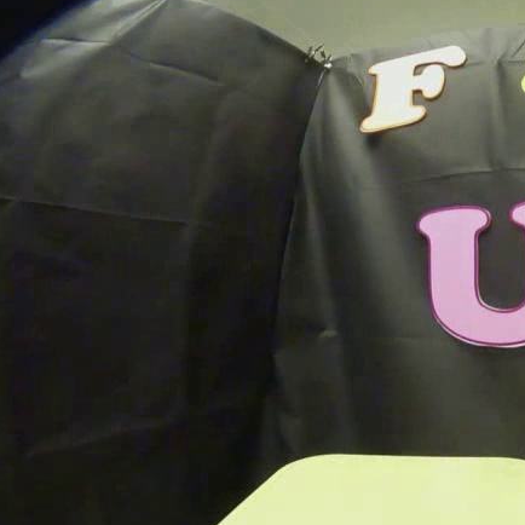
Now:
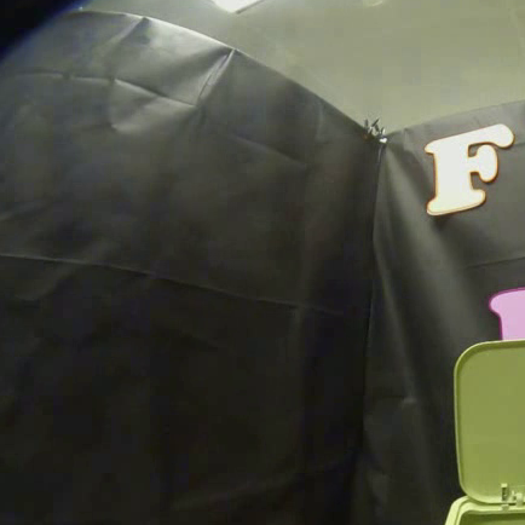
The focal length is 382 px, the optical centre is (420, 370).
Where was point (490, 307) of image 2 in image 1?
[419, 228]
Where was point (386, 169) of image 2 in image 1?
[325, 92]
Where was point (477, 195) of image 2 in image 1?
[416, 111]
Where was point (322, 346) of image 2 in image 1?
[219, 272]
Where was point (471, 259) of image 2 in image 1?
[402, 176]
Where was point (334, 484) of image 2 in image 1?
[231, 429]
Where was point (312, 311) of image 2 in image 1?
[208, 232]
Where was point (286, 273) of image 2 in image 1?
[178, 191]
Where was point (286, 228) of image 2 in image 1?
[186, 143]
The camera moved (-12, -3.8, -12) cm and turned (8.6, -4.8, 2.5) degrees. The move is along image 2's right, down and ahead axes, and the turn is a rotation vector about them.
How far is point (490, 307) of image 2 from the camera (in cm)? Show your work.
Match in image 1: (419, 228)
Lens distortion: too large to triangulate
Depth by eye: about 86.4 cm
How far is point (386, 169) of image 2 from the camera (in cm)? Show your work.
Match in image 1: (325, 92)
Lens distortion: too large to triangulate
Depth by eye: about 99.9 cm
